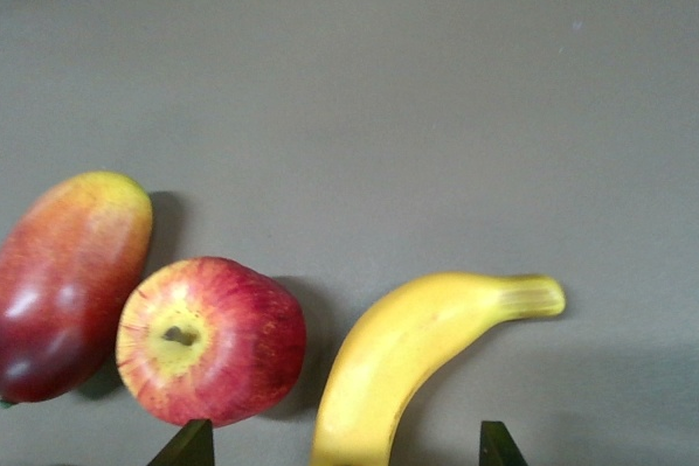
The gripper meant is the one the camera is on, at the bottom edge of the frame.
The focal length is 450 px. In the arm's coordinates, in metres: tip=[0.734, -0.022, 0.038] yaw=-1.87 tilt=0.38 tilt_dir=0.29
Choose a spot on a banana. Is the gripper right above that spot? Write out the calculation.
Banana: at (389, 394)
Spot straight below the gripper: (352, 444)
Gap right in the picture ≈ 0.014 m
Gap up in the picture ≈ 0.019 m
Picture right, in the arm's axes = (cos(yaw), sin(yaw)) = (cos(-1.87), sin(-1.87)) = (-0.295, -0.956)
Picture up, in the arm's axes = (-sin(yaw), cos(yaw)) = (0.956, -0.295)
Move = gap right × picture right + gap up × picture up = 0.014 × (-0.295, -0.956) + 0.019 × (0.956, -0.295) = (0.014, -0.019) m
Target = tip + move = (0.734, -0.022) + (0.014, -0.019) = (0.748, -0.041) m
Length of the move = √(0.014² + (-0.019)²) = 0.024 m
Lined up (within 0.02 m)? 0.024 ≥ 0.02, so no
